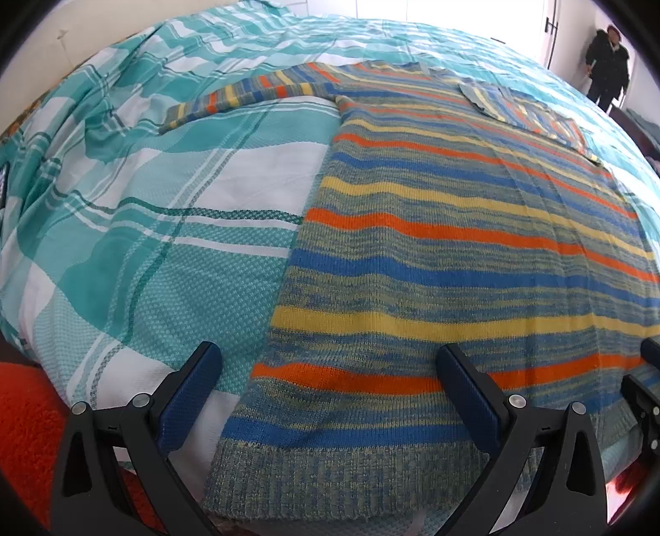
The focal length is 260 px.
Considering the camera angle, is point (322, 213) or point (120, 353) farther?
point (322, 213)

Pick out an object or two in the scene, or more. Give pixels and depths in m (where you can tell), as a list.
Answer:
- striped knit sweater [455, 255]: 0.117 m
- red rug [26, 413]

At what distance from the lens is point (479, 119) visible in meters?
0.21

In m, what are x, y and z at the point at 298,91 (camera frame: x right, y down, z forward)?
(-0.035, -0.206, 0.247)

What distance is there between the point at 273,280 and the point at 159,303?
0.191 feet

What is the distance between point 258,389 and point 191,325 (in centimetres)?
4.1

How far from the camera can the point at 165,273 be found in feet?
0.38

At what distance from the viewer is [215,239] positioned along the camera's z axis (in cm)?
13.0

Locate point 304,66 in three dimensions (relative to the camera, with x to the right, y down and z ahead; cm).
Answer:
(-3.7, -30.5, 30.2)

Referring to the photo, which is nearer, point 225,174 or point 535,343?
point 535,343

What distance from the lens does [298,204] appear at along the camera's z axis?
0.14 m

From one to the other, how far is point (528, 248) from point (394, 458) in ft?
0.43

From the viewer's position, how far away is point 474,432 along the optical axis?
0.203 feet

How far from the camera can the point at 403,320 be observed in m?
0.10

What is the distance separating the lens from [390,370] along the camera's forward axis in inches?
3.62

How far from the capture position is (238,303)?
106 millimetres

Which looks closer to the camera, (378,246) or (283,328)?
(283,328)

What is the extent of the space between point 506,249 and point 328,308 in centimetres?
10.3
